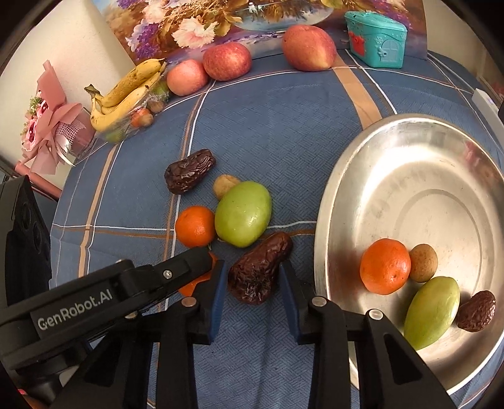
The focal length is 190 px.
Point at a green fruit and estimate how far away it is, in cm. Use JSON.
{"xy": [244, 210], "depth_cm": 13.1}
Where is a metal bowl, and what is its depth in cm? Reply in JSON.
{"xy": [413, 181], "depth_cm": 12.1}
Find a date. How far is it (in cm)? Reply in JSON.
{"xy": [252, 276], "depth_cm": 11.7}
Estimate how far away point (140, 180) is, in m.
0.23
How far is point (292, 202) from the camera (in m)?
0.15
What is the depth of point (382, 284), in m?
0.09
